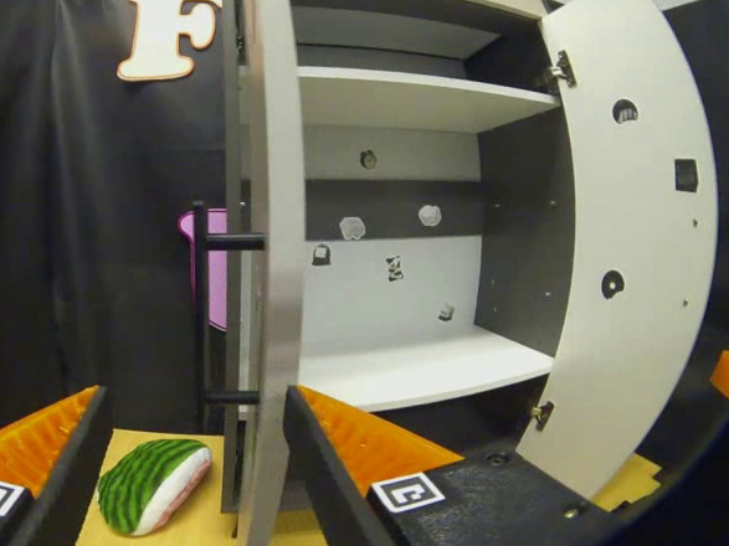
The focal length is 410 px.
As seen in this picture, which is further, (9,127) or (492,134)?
(492,134)

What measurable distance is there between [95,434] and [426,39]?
0.388 m

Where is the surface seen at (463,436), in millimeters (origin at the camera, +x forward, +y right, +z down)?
(360, 115, 179)

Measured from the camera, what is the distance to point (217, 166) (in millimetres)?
364

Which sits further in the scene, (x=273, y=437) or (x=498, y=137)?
(x=498, y=137)

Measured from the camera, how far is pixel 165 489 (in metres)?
0.245

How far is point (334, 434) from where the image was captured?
0.109m

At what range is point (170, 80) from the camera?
1.074 feet

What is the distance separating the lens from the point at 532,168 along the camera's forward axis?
1.024 feet

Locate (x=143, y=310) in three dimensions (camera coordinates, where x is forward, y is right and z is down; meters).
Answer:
(0.365, -0.224, 0.051)

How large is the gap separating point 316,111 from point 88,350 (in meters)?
0.362

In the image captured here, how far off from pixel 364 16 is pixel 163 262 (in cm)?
32.4

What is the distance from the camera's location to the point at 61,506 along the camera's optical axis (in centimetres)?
5.9

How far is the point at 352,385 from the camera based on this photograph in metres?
0.269

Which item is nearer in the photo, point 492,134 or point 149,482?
point 149,482

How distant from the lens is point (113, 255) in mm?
342

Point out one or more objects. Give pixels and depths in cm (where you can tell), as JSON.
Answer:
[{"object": "toy watermelon slice", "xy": [154, 484], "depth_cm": 24.2}, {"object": "black bar handle", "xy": [201, 315]}]

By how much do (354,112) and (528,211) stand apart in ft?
0.583
